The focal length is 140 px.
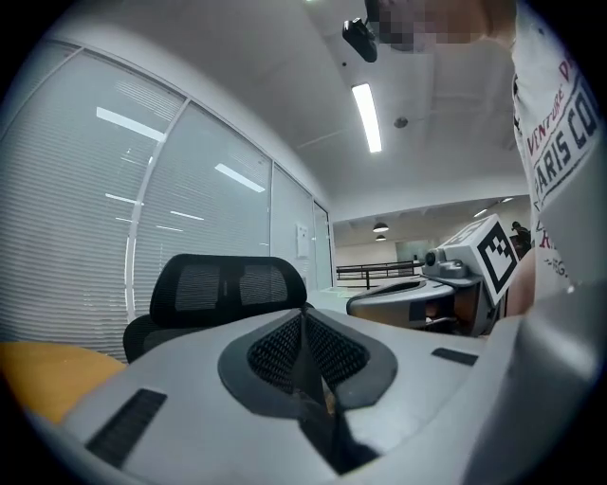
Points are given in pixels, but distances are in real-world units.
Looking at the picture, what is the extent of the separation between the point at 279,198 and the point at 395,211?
7.603 feet

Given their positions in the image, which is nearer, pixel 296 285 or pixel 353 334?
pixel 353 334

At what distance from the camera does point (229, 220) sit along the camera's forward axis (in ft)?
3.177

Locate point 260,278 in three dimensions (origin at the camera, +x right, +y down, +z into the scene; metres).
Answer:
(-0.114, 0.099, 0.357)

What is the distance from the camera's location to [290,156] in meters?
1.897

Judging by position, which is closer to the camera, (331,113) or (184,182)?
(184,182)

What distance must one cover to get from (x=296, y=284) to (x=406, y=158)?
11.639 feet

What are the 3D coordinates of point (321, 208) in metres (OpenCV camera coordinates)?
(0.339, -0.637, 2.832)

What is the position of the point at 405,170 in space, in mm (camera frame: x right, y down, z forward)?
(2109, -1470, 2439)

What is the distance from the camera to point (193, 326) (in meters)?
0.221

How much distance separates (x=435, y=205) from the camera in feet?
7.059

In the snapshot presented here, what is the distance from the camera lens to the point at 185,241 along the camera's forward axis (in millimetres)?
681

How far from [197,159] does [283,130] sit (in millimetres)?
1572

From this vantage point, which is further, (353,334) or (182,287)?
(182,287)

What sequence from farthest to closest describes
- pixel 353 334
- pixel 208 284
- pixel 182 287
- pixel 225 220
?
pixel 225 220 > pixel 208 284 > pixel 182 287 > pixel 353 334

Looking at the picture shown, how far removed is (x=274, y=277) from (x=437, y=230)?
4.633m

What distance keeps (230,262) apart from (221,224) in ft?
2.342

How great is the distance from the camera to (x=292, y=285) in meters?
0.363

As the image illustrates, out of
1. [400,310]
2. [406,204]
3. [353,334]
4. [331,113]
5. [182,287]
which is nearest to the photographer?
[353,334]

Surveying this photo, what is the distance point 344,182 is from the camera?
305.4cm

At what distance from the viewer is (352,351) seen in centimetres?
6.1

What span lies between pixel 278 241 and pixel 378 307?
1.393 meters

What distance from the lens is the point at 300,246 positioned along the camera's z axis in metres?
1.848
